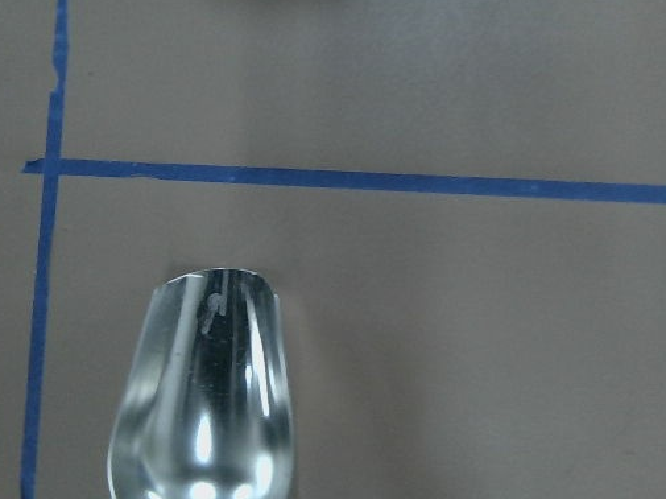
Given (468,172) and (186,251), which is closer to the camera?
(468,172)

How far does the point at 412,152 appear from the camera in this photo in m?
0.343

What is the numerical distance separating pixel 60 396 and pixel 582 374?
11.88 inches

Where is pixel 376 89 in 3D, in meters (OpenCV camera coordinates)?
(0.025, -0.091, 0.346)

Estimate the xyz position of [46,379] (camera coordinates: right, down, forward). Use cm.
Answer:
(-17.2, 7.8, 37.1)

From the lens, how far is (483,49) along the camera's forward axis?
33.9 cm

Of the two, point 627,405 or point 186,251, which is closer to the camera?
point 627,405

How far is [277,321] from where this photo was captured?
0.346m

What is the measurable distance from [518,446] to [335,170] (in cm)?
18.3

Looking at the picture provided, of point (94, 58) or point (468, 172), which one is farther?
point (94, 58)

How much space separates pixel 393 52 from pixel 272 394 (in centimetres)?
20.3

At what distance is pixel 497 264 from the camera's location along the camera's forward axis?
1.098ft

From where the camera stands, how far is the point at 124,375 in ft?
1.194

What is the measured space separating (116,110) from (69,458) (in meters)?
0.210

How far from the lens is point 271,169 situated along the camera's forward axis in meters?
0.354

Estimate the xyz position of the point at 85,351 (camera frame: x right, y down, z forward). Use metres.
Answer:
(-0.148, 0.061, 0.368)

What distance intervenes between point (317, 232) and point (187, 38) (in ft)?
0.459

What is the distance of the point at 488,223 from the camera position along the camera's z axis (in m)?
0.336

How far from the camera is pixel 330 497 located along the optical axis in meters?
0.344

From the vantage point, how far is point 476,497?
33.3 cm

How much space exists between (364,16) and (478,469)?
26.2cm
